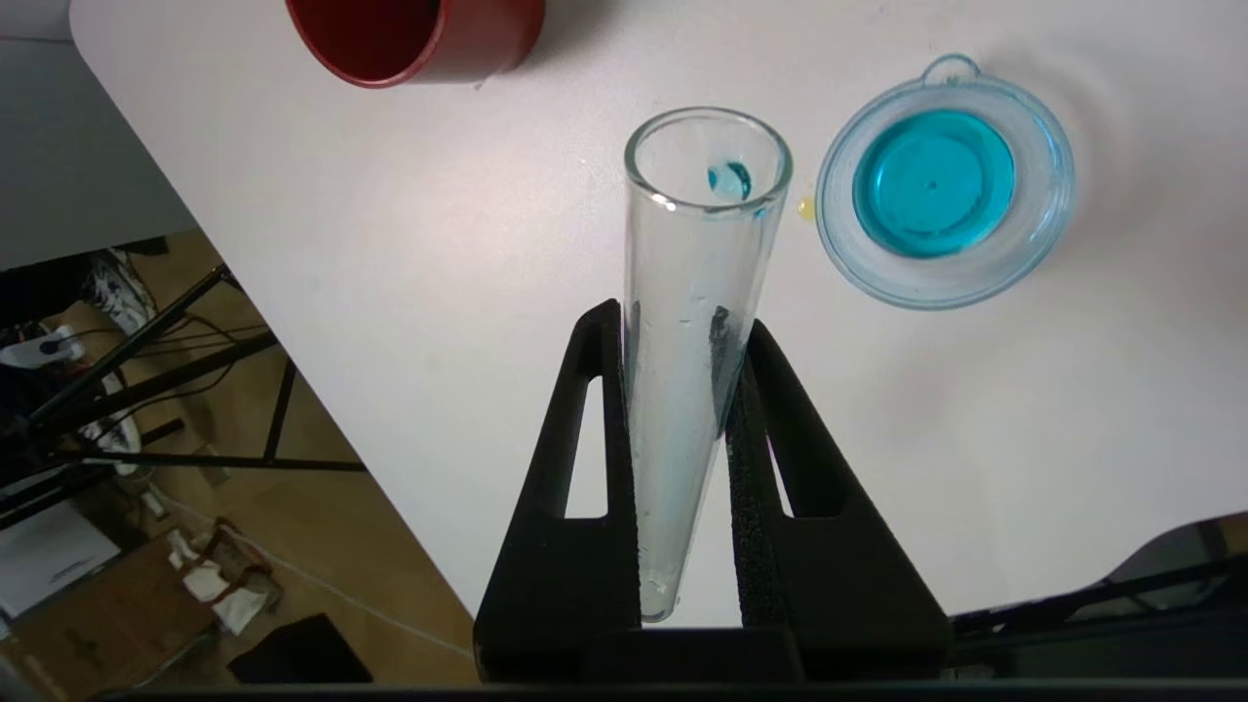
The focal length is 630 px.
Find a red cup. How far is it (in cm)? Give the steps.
Pixel: (387, 42)
Edge pixels: (306, 44), (533, 44)
Apparent size = 533 - 306 = 227 px
Physical size: about 10.2 cm
Distance = focal length * physical size / apparent size = 630 * 10.2 / 227 = 28.3 cm
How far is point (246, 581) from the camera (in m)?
2.06
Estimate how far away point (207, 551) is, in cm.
207.3
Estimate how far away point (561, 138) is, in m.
0.33
